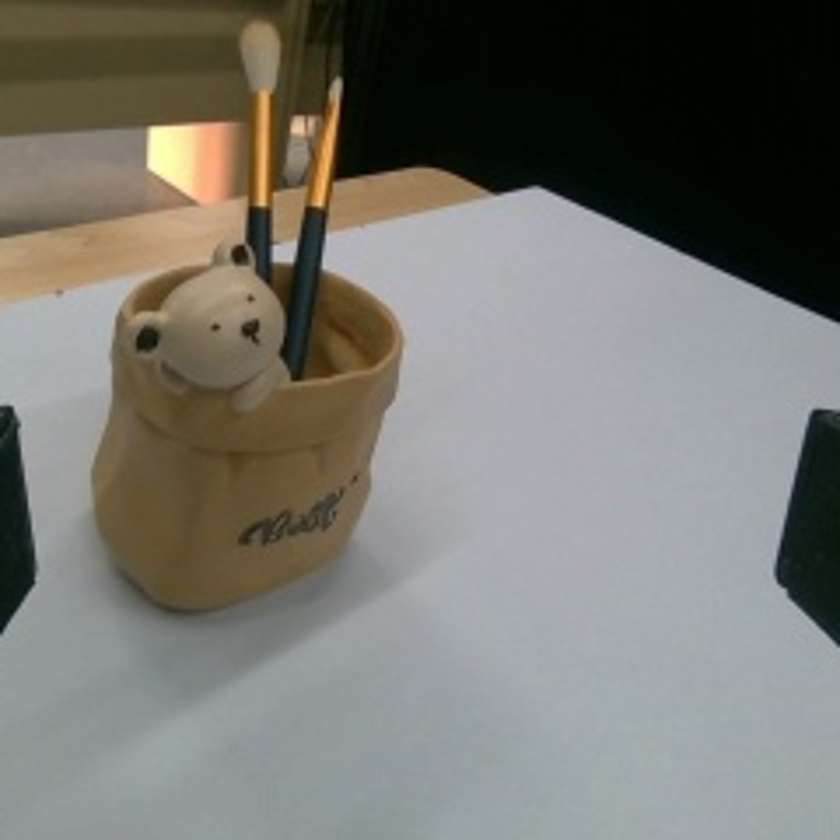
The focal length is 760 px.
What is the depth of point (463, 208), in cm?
52.5
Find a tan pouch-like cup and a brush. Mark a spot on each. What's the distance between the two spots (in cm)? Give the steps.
Tan pouch-like cup: at (229, 491), depth ≈ 19.1 cm
Brush: at (260, 36), depth ≈ 22.1 cm
Difference in the image plane ≈ 13.0 cm
Depth difference = 22.1 − 19.1 = 3.0 cm
Distance = √(difference in the image plane² + depth difference²) = √(13.0² + 3.0²) = 13.3 cm
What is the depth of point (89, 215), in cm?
201.6
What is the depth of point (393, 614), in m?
0.23
